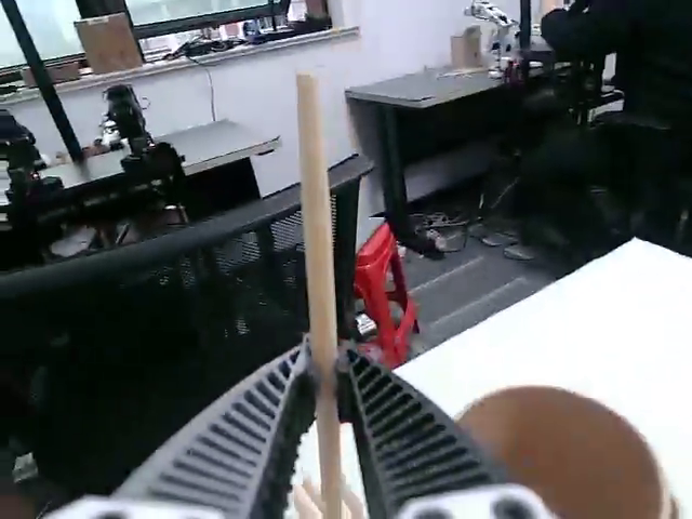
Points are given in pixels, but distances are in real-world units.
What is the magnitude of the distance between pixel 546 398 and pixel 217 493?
168mm

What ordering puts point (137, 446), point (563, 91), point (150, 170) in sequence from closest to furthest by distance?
point (137, 446), point (150, 170), point (563, 91)

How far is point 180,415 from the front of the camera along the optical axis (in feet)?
1.928

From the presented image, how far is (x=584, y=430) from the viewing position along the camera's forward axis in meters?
0.202

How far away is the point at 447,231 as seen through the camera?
2.445m

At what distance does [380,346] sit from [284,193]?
101.6cm

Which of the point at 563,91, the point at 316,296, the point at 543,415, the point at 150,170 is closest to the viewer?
the point at 316,296

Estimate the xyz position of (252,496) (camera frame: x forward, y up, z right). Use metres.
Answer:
(0.079, -0.038, -0.015)

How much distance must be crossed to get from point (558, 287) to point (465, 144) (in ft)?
7.088

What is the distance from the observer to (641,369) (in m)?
0.451

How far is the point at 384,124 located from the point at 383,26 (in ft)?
1.495

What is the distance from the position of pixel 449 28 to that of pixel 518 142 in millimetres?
715

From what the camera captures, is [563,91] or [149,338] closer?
[149,338]

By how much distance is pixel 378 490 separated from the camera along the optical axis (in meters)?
0.084

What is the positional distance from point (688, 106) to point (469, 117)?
1264 millimetres

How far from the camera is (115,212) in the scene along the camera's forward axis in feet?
4.370

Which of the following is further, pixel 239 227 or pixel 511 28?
pixel 511 28

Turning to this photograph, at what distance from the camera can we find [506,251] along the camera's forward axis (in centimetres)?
218.8

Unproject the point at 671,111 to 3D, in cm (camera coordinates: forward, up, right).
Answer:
(141.5, 43.2, 94.2)

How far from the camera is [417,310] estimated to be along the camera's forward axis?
1.903m

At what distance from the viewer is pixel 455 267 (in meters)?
2.146

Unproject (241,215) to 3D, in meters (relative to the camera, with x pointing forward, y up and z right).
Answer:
(0.453, 0.042, -0.098)
